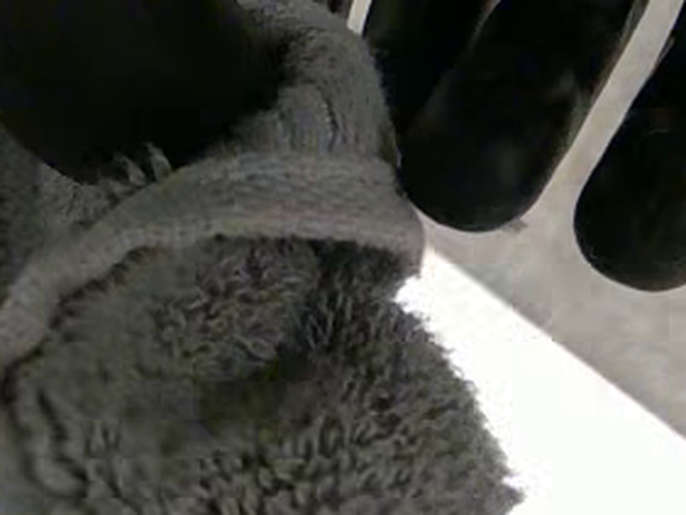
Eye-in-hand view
viewer distance to point (670, 303) (cm):
64.0
measured depth of point (572, 482) (cm):
54.9
point (684, 408) depth (cm):
64.1
measured depth of point (443, 237) (cm):
73.2
